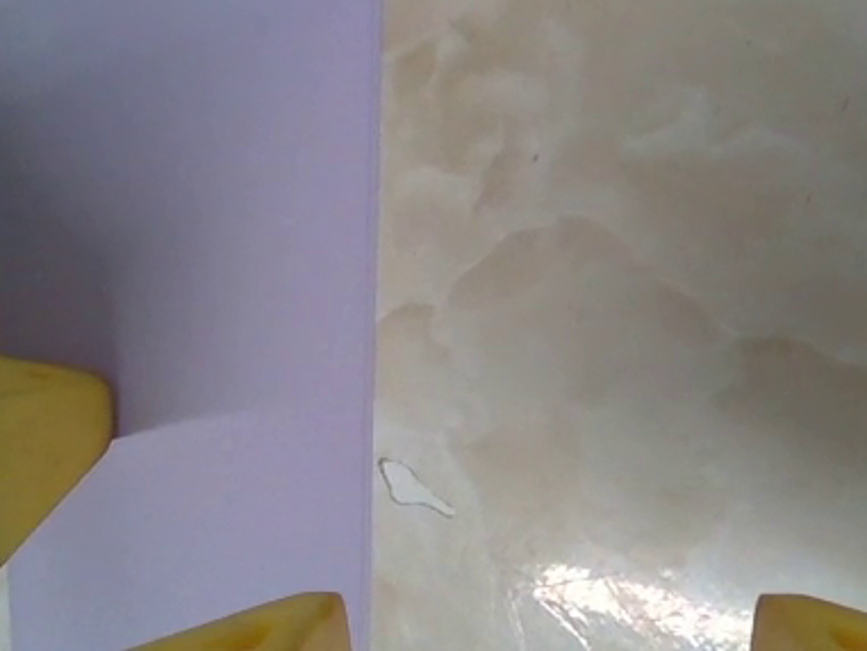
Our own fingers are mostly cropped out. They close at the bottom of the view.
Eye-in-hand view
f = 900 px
<question>Within 0.045 m, is the end effector aimed at the paper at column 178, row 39? Return a boolean.</question>
<answer>false</answer>
<question>Teleop check — nudging the hand 0.055 m forward, would it still be short of the paper? Return a boolean.</question>
<answer>true</answer>
